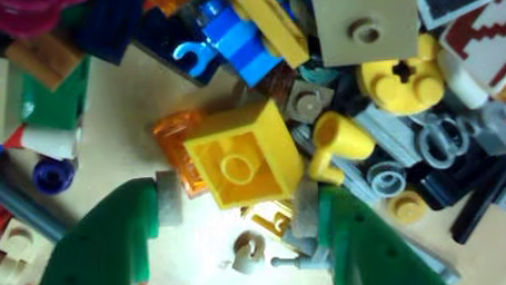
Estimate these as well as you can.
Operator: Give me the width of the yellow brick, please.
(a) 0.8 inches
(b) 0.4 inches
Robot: a
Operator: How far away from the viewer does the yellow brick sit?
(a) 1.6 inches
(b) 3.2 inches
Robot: b
